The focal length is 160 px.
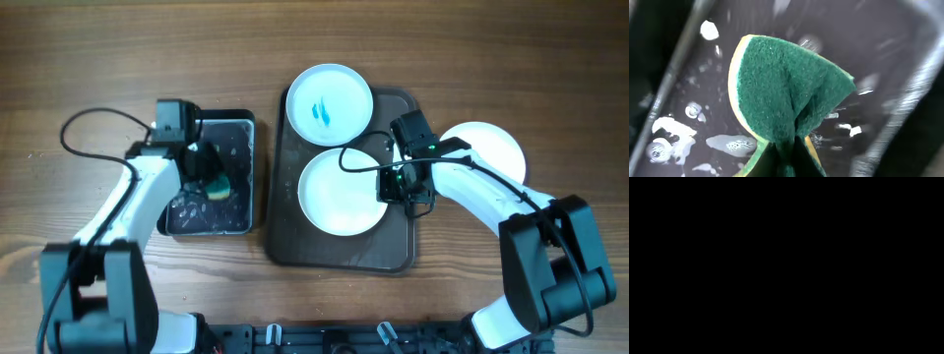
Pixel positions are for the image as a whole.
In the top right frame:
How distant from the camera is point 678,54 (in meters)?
0.104

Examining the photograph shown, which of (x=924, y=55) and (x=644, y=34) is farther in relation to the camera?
(x=924, y=55)

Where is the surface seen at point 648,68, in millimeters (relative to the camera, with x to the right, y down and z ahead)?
(-90, -13, 103)

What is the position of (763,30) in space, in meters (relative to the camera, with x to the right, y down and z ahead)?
(-0.016, -0.040, 0.108)

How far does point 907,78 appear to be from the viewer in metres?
0.131

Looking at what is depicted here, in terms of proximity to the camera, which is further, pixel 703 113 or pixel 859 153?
pixel 859 153

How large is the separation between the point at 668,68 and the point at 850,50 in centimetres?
12.8

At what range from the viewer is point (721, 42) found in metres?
0.107

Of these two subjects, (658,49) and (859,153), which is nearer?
(658,49)

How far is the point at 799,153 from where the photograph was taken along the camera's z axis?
0.072 m

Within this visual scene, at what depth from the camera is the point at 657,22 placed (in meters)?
0.099

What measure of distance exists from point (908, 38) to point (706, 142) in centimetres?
17.6

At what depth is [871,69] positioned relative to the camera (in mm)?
125

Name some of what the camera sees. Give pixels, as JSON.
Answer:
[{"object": "sponge", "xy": [786, 93]}]

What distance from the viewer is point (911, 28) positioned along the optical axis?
0.403ft

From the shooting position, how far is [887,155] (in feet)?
0.455

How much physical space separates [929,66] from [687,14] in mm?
186

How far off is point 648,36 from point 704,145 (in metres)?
0.082
